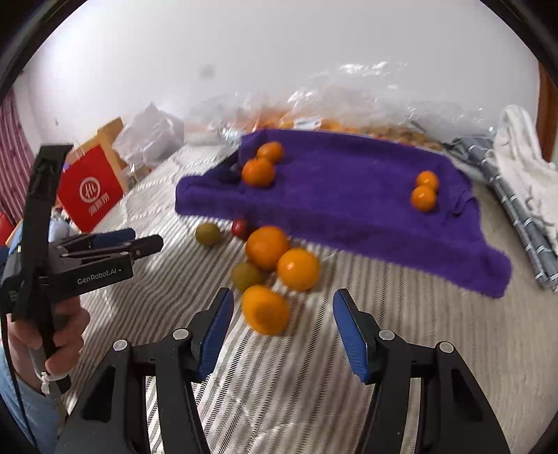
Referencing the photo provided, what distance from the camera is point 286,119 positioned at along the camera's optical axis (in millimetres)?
396

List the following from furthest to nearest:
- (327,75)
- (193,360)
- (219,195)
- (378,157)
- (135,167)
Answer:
(135,167), (327,75), (378,157), (219,195), (193,360)

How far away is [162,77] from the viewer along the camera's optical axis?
0.471m

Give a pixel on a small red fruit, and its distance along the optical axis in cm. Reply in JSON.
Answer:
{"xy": [239, 227], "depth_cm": 21.1}

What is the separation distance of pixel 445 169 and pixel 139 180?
67.0 centimetres

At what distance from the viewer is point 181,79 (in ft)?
1.535

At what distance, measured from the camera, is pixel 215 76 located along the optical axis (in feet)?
1.459

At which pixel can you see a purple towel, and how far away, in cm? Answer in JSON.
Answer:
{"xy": [348, 199], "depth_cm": 24.2}

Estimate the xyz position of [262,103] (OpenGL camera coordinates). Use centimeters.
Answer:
(-4.6, 29.1, -40.0)

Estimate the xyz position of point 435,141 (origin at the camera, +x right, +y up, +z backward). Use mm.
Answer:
(301, 189, -314)

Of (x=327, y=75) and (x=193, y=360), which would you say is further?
(x=327, y=75)

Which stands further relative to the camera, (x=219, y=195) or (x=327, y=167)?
(x=327, y=167)

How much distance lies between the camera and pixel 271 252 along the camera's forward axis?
0.578ft

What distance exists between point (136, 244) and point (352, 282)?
0.639ft

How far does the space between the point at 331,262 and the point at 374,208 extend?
8.9 centimetres

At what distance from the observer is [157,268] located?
0.679 feet

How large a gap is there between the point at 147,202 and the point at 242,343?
0.295m

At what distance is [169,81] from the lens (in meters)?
0.478

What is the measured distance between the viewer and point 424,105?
0.267 metres

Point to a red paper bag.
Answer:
(89, 190)
